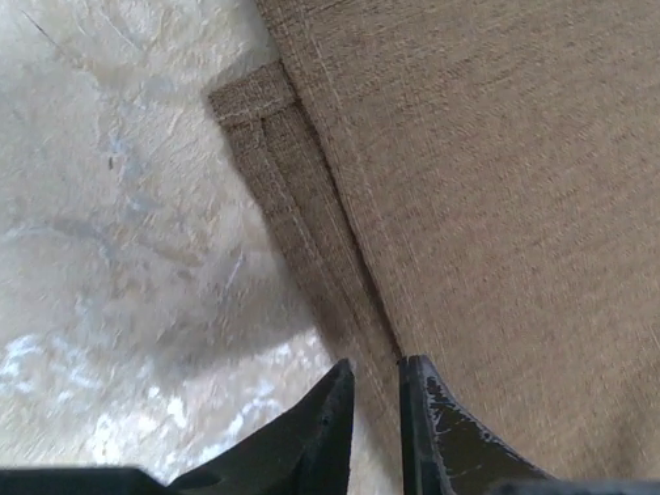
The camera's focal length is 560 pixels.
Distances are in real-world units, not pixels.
Between point <318, 270> and point <168, 56>, the distance is six centimetres.
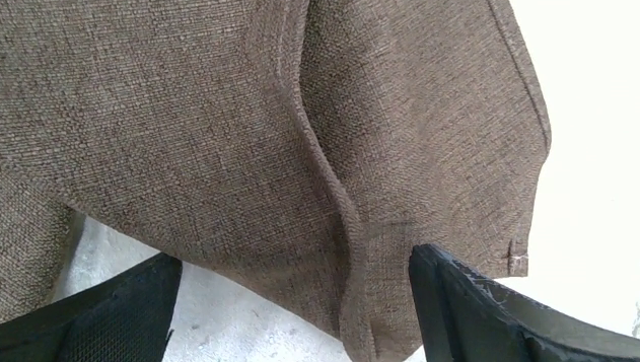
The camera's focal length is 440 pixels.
Between point <304, 259> and point <303, 169>, the distance is three centimetres.
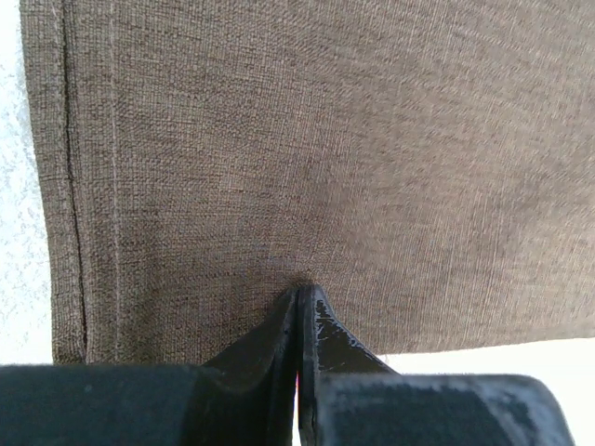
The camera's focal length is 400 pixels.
Between point <79, 424> and point <385, 40>, the distance is thirteen centimetres.
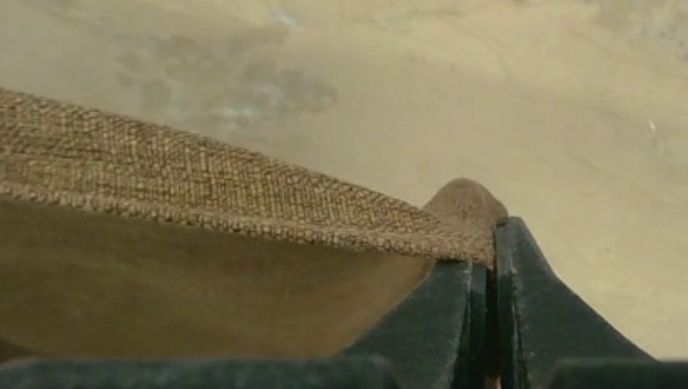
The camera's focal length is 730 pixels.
Between point <309, 104> and point <602, 79>, the distance is twenty centimetres.
